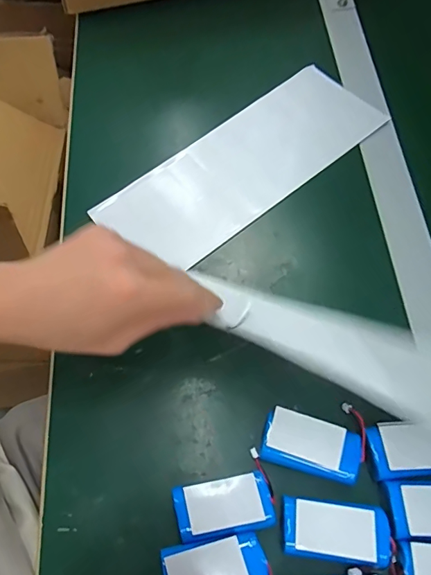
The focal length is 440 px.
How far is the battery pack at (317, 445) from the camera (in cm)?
31.8
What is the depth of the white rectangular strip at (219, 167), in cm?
43.3
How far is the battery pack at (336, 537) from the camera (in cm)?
29.0
